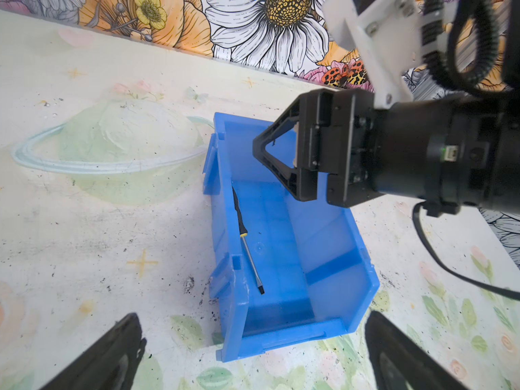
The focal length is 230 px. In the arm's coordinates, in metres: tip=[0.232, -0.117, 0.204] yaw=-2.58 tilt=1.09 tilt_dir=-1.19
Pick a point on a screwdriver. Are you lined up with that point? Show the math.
Screwdriver: pixel (259, 282)
Where the gripper would land if it went straight down: (194, 351)
Error right in the image ≈ 0.072 m
Error up in the image ≈ 0.072 m
Image right, in the arm's axes = (cos(yaw), sin(yaw)) = (cos(-2.58), sin(-2.58)) = (-0.846, -0.533)
Image up, in the arm's axes = (-sin(yaw), cos(yaw)) = (0.533, -0.846)
Move = error right · image right + error up · image up = 0.072 · (-0.846, -0.533) + 0.072 · (0.533, -0.846) = (-0.023, -0.099) m
Goal = tip + move = (0.232, -0.117) + (-0.023, -0.099) = (0.209, -0.216) m
Length of the move = √((-0.023)² + (-0.099)²) = 0.102 m
Lined up (within 0.02 m)? 0.102 ≥ 0.02, so no
